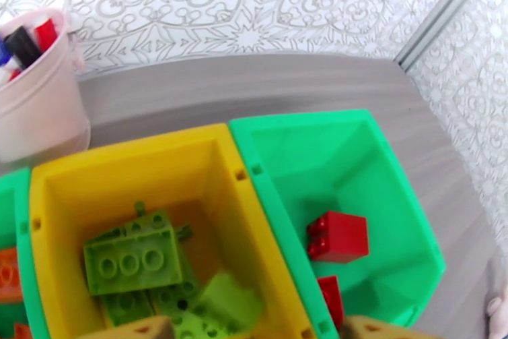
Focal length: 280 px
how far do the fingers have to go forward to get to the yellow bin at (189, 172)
approximately 10.6 cm
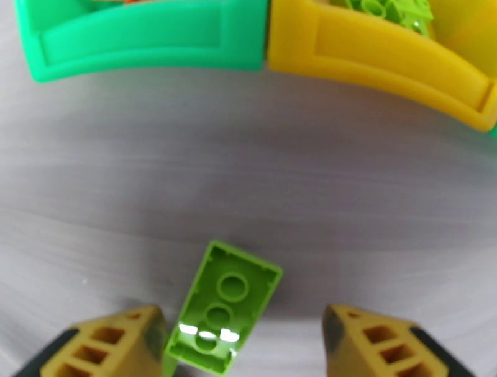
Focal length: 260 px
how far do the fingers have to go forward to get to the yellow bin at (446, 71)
approximately 2.6 cm
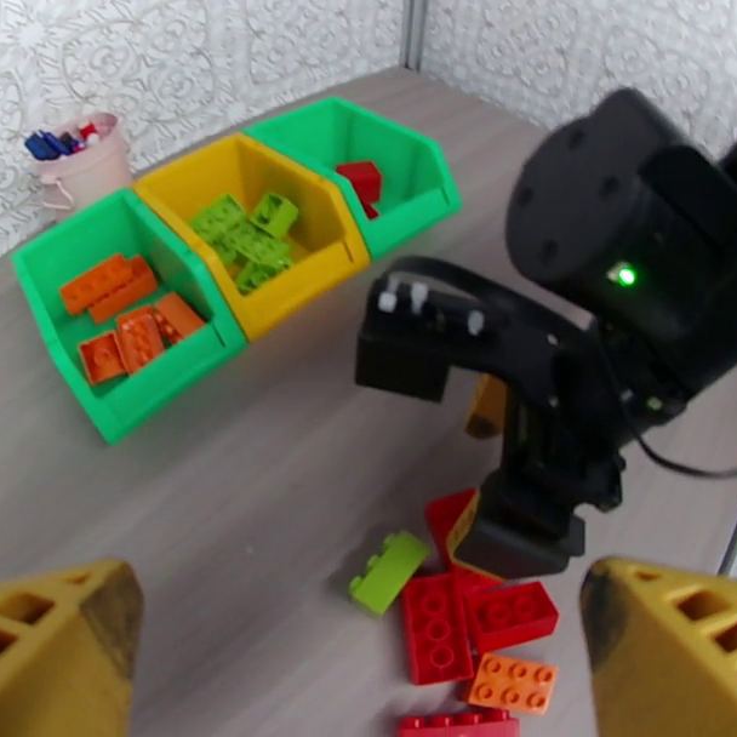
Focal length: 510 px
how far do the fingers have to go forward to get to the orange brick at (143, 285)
approximately 32.1 cm
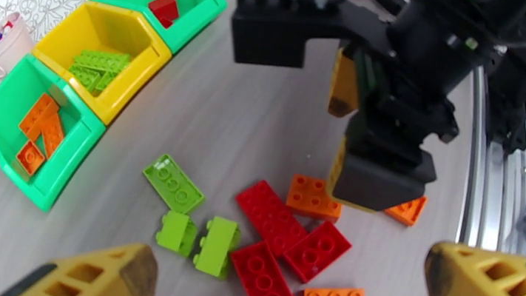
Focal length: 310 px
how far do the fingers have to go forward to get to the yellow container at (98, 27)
approximately 34.2 cm
